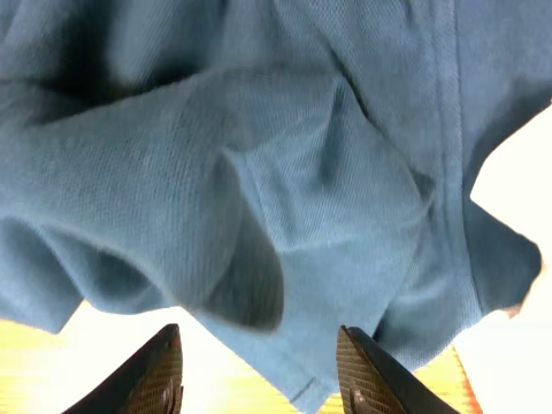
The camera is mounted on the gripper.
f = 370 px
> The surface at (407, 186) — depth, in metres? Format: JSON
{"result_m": 0.150}
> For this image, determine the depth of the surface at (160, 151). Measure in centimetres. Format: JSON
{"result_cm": 11.2}
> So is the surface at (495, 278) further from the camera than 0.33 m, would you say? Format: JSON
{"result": false}
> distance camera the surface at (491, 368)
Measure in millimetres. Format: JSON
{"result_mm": 207}
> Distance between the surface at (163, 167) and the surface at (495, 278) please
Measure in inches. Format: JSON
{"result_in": 6.0}
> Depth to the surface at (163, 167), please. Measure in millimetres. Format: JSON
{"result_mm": 112}
